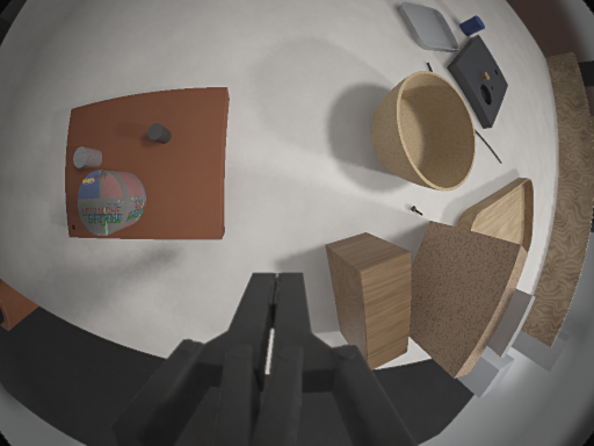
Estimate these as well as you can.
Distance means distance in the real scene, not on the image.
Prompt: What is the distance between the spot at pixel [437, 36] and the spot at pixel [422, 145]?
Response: ~0.21 m

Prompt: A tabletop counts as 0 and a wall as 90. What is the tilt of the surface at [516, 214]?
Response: ~0°

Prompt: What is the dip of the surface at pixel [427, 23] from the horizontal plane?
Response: ~0°

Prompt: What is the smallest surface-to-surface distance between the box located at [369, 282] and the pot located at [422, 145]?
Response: ~0.06 m

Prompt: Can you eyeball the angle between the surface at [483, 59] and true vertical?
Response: ~90°

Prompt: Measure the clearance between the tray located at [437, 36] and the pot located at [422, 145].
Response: ~0.10 m

